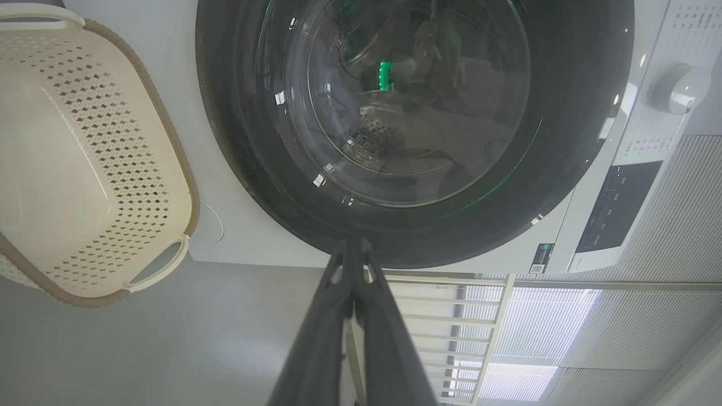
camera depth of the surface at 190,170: 0.406 meters
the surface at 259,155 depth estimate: 0.350 meters
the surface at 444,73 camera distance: 0.327 meters
